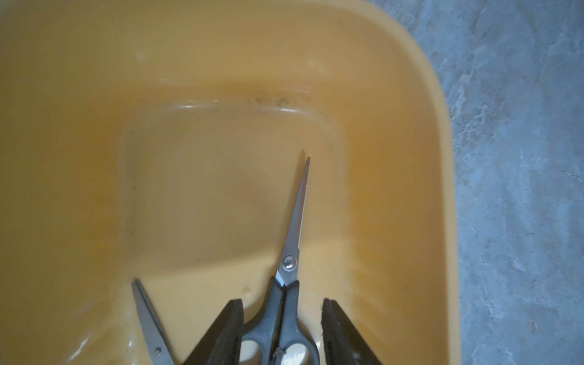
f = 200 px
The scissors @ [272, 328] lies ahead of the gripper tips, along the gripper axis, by 0.9 cm.
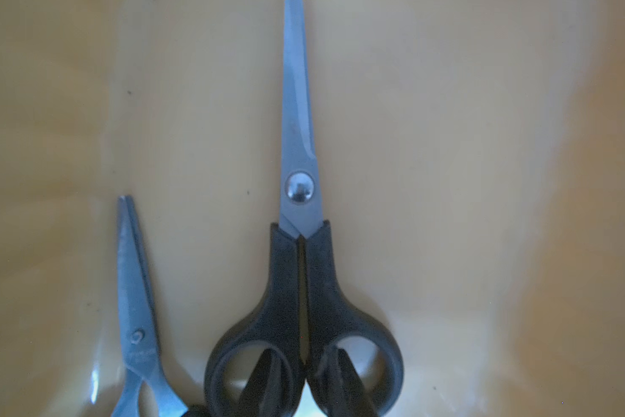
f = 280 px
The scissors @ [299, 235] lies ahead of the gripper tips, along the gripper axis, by 1.5 cm.
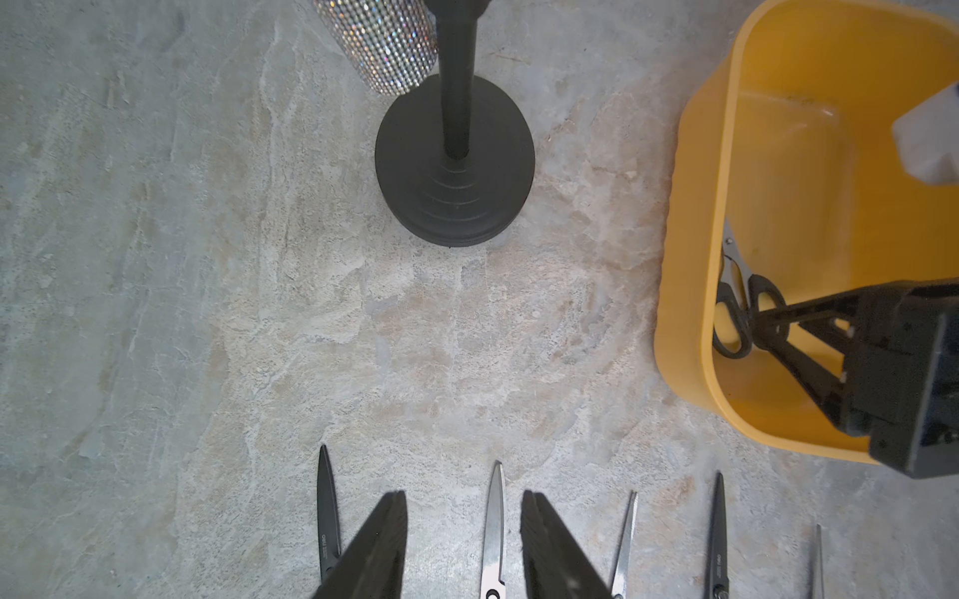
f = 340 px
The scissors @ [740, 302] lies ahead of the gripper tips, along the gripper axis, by 15.1 cm.
